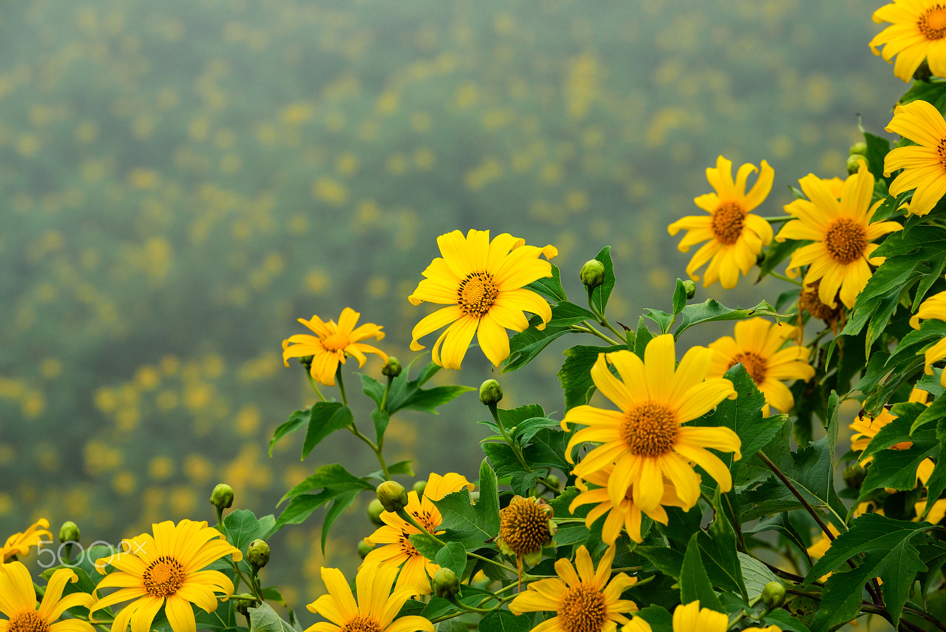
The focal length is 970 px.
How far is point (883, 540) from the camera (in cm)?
60.7
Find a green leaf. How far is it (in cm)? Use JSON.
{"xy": [696, 579], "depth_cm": 51.9}
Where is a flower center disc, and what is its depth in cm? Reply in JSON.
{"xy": [650, 429], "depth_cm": 55.9}
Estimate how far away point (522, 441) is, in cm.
69.7
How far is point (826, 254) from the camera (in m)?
0.832
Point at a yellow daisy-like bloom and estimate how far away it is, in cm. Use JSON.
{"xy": [655, 425], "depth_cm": 56.0}
